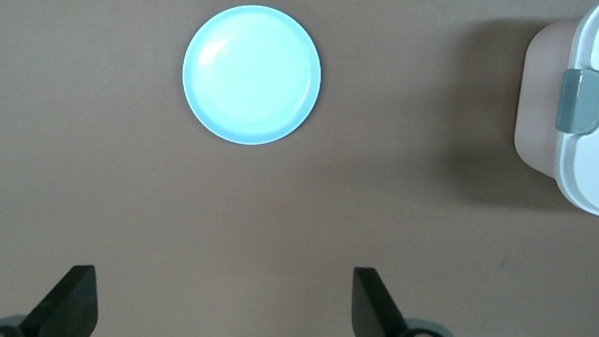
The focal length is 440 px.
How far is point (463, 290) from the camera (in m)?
0.629
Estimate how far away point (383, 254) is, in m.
0.628
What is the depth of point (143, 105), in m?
0.616
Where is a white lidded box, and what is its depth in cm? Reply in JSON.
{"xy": [576, 117], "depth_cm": 43.3}
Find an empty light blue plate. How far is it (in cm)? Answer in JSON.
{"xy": [251, 74], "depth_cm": 59.6}
